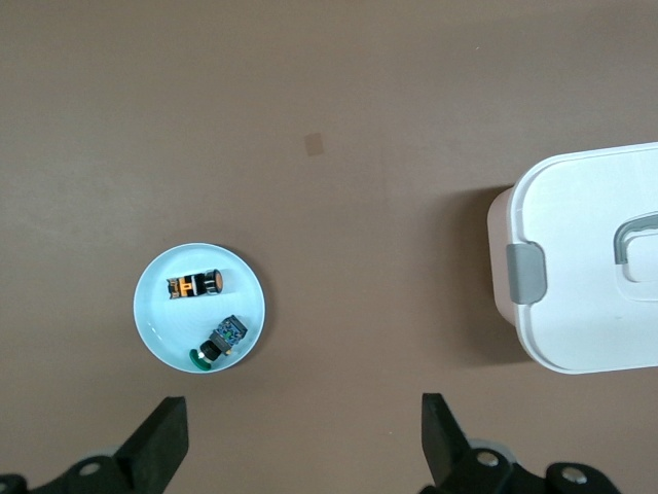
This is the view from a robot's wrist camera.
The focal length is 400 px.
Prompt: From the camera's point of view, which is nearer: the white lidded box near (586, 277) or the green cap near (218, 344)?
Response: the white lidded box

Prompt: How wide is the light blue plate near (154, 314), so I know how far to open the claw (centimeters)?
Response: 18.9cm

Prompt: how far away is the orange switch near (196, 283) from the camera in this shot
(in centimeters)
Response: 53.6cm

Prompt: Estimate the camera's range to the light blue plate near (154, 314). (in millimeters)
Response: 575mm

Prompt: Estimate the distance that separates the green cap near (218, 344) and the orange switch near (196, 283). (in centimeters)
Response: 8.9cm

